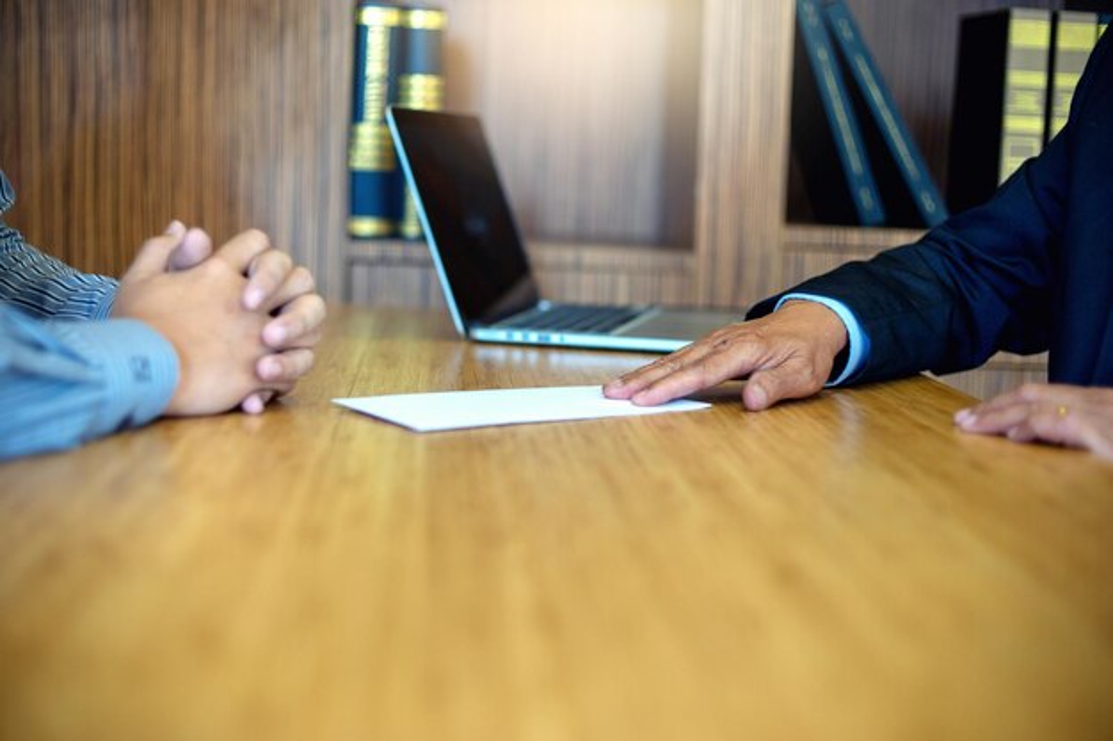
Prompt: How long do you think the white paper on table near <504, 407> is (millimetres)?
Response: 219

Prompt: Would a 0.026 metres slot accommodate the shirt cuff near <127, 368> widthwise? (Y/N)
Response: N

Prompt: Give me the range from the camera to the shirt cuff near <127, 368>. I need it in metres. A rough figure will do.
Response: 1.11

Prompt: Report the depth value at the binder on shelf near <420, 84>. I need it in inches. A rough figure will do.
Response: 75

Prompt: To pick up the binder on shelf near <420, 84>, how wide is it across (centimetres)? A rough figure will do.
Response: 4

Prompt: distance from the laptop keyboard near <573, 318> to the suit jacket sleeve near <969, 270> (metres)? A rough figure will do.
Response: 0.37

